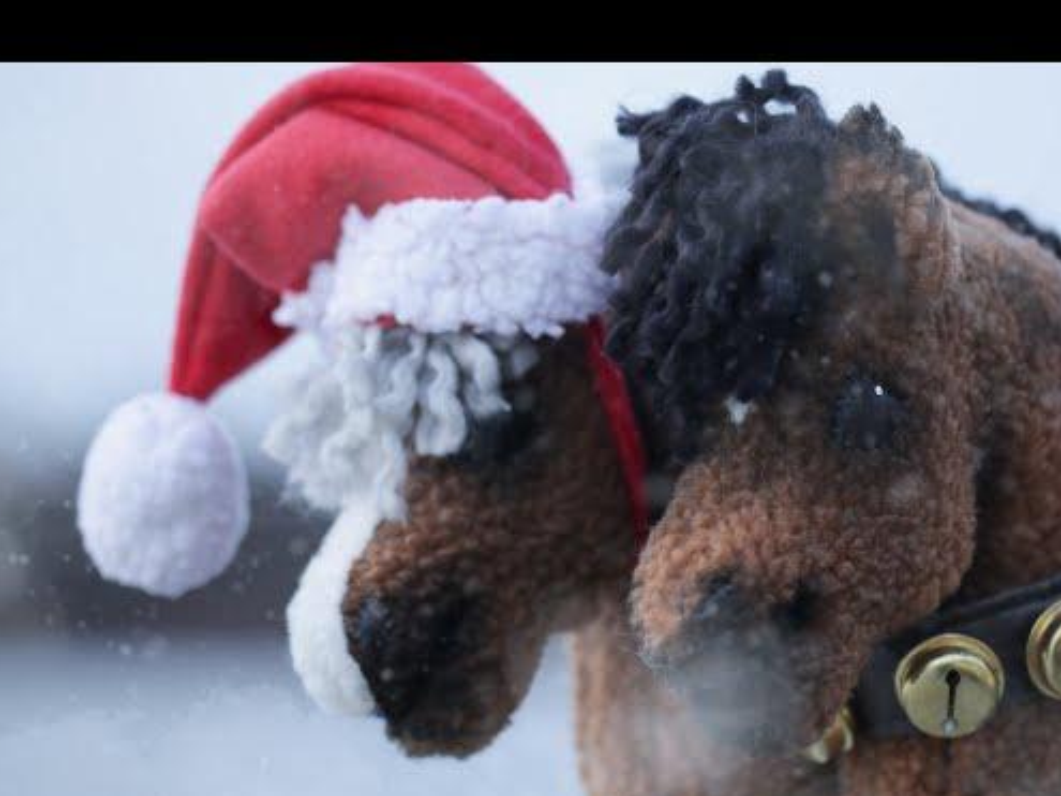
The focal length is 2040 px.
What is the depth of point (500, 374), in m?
0.485
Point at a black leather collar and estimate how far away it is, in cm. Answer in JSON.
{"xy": [1036, 599], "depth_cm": 46.9}
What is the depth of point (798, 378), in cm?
43.0
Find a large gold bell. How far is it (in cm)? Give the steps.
Pixel: (950, 685)
Opposite edges: (899, 702), (1002, 668)
Size in pixels = sqrt((1002 - 899)**2 + (702 - 668)**2) = 108 px
True size ~ 2.5 cm
Distance = focal length * true size / size in pixels = 2040 * 2.5 / 108 = 47.2 cm
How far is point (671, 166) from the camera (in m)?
0.433
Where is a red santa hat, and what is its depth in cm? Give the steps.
Pixel: (354, 273)
Opposite edges: (93, 556), (534, 123)
Size in pixels = sqrt((534 - 93)**2 + (556 - 123)**2) = 618 px
True size ~ 15.0 cm
Distance = focal length * true size / size in pixels = 2040 * 15.0 / 618 = 49.5 cm
